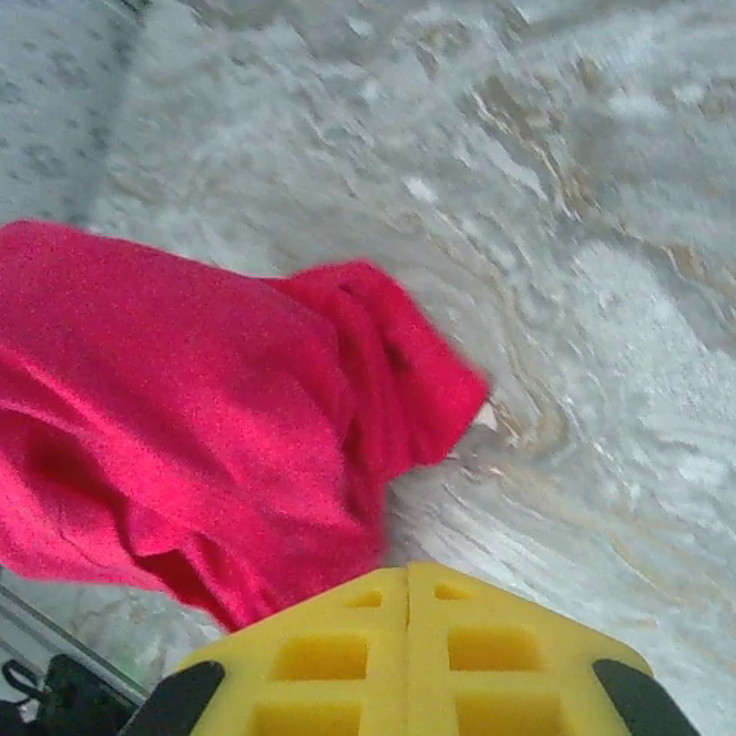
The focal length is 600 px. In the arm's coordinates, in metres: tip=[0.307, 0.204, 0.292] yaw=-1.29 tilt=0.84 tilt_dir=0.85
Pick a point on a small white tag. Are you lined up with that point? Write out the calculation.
Small white tag: at (485, 416)
Where the gripper would land, going straight down: (668, 534)
Gap right in the image ≈ -0.103 m
Gap up in the image ≈ 0.075 m
Image right, in the arm's axes = (cos(yaw), sin(yaw)) = (cos(-1.29), sin(-1.29)) = (0.277, -0.961)
Image up, in the arm's axes = (-sin(yaw), cos(yaw)) = (0.961, 0.277)
Move = gap right · image right + gap up · image up = -0.103 · (0.277, -0.961) + 0.075 · (0.961, 0.277) = (0.044, 0.120) m
Goal = tip + move = (0.307, 0.204) + (0.044, 0.120) = (0.351, 0.324) m
Length of the move = √(0.044² + 0.120²) = 0.128 m
Lined up (within 0.02 m)? 0.128 ≥ 0.02, so no
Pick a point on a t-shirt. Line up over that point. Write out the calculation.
T-shirt: at (140, 400)
Where the gripper would land, going straight down: (668, 534)
Gap right in the image ≈ -0.167 m
Gap up in the image ≈ 0.060 m
Image right, in the arm's axes = (cos(yaw), sin(yaw)) = (cos(-1.29), sin(-1.29)) = (0.277, -0.961)
Image up, in the arm's axes = (-sin(yaw), cos(yaw)) = (0.961, 0.277)
Move = gap right · image right + gap up · image up = -0.167 · (0.277, -0.961) + 0.060 · (0.961, 0.277) = (0.011, 0.177) m
Goal = tip + move = (0.307, 0.204) + (0.011, 0.177) = (0.318, 0.381) m
Length of the move = √(0.011² + 0.177²) = 0.177 m
Lined up before the move (within 0.02 m)? 0.177 ≥ 0.02, so no
